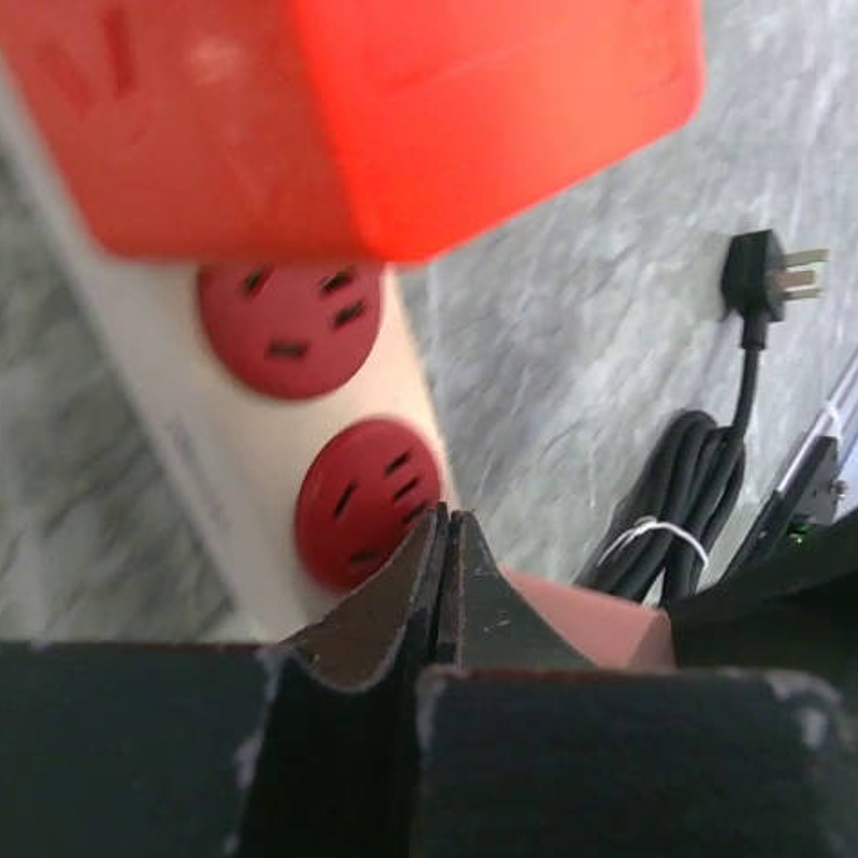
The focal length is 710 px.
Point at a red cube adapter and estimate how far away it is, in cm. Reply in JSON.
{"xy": [277, 131], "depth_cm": 5.5}
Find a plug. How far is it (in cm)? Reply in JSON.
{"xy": [762, 277], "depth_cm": 30.9}
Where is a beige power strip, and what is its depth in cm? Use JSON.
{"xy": [237, 449], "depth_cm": 12.1}
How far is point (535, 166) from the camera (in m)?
0.07
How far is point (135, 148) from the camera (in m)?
0.07
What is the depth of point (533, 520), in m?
0.24
